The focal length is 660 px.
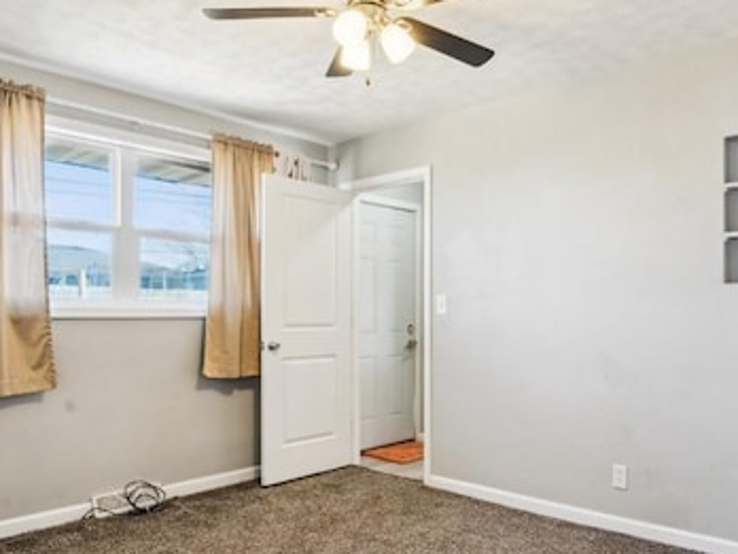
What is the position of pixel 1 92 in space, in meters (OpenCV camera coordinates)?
(-1.78, -0.89, 3.45)

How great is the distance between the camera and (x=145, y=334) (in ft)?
13.0

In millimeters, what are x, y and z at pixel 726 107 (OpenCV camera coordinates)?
(1682, -796, 2957)

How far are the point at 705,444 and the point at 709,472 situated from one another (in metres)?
0.13

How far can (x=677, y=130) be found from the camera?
3125mm

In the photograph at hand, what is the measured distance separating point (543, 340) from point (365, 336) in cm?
201

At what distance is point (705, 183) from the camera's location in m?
3.01

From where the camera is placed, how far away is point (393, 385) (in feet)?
18.3

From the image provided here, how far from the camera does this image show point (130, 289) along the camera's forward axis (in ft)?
13.0

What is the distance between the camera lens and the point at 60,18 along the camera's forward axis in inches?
119

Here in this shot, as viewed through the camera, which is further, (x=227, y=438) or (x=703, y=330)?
(x=227, y=438)

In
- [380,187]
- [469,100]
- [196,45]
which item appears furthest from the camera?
[380,187]

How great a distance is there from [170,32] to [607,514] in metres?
3.18

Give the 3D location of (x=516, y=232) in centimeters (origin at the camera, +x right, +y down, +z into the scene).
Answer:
(88, -26, 380)

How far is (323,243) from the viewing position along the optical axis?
4.63m

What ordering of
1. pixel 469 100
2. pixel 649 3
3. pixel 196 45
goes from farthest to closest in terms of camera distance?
pixel 469 100
pixel 196 45
pixel 649 3

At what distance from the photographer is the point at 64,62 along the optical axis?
11.7 feet

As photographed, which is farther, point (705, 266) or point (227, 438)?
point (227, 438)

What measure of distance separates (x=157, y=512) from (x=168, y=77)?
2392mm

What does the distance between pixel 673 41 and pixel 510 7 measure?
88cm

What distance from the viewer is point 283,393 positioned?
432 centimetres

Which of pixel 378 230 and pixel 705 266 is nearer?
pixel 705 266

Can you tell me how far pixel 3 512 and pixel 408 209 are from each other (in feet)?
11.9
